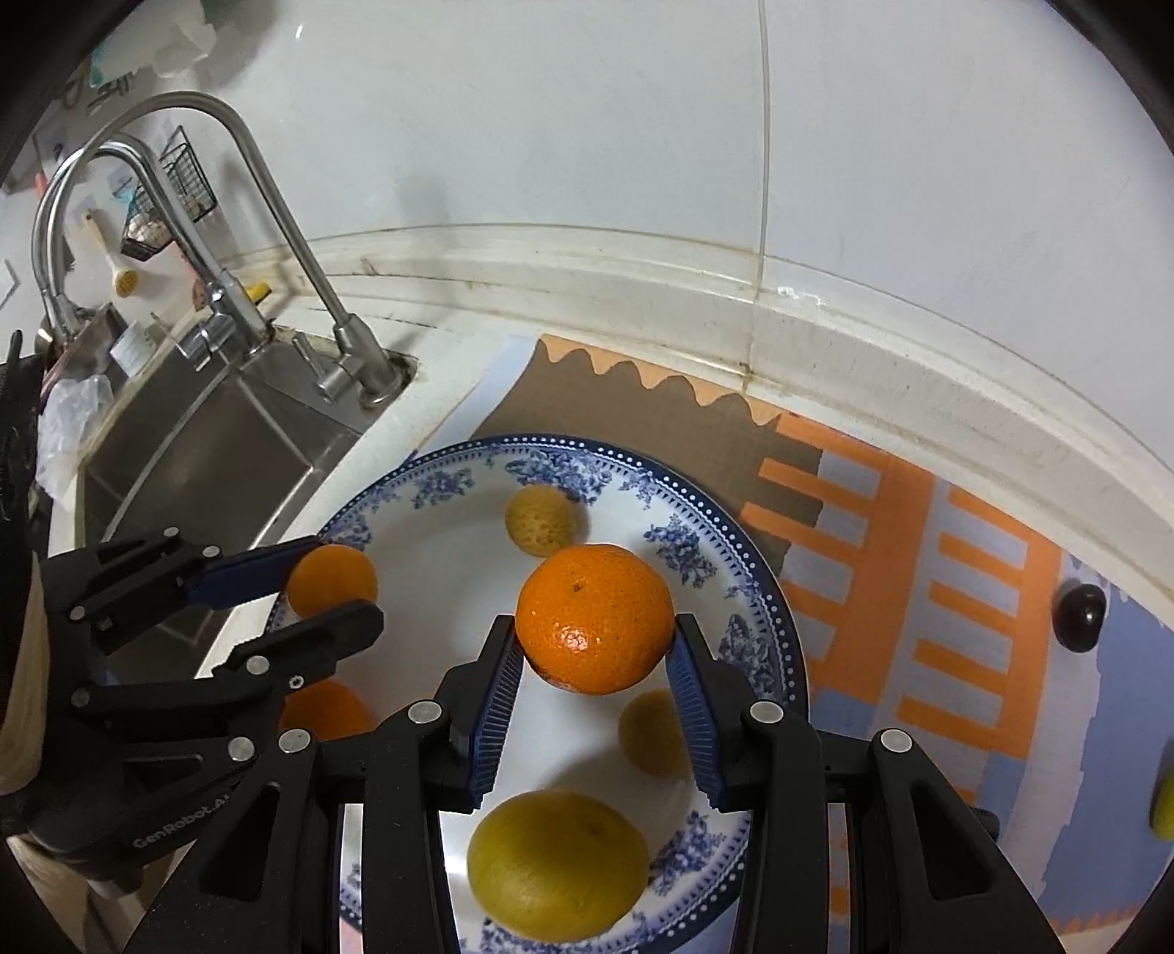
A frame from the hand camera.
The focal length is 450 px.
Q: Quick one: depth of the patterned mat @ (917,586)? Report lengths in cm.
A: roughly 14.3 cm
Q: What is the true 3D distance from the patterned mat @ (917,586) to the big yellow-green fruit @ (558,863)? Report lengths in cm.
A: roughly 15.8 cm
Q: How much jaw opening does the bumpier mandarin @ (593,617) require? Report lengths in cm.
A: roughly 3.8 cm
